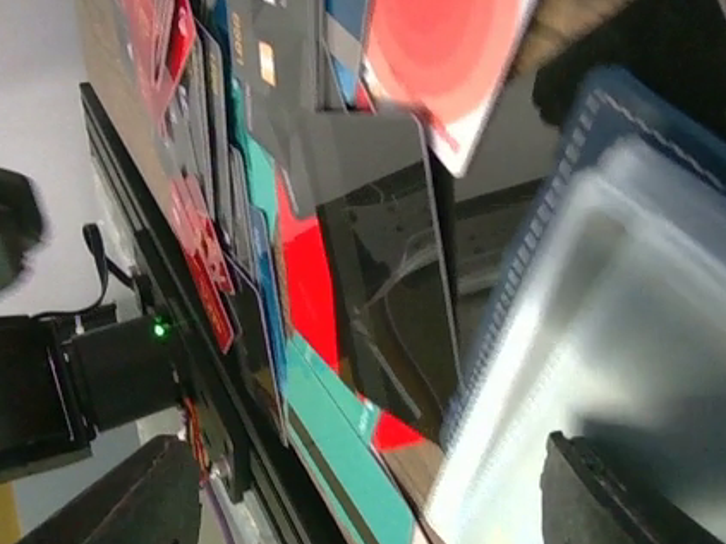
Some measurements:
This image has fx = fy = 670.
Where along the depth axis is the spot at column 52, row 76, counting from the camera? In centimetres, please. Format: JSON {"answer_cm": 58.5}
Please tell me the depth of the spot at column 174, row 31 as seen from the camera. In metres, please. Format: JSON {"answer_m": 0.243}
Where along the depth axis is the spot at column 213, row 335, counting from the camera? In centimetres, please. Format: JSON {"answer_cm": 39.4}
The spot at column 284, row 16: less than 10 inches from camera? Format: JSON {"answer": true}
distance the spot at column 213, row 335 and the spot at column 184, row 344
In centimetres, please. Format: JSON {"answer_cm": 2.8}
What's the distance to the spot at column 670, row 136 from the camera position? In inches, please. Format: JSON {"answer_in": 3.4}
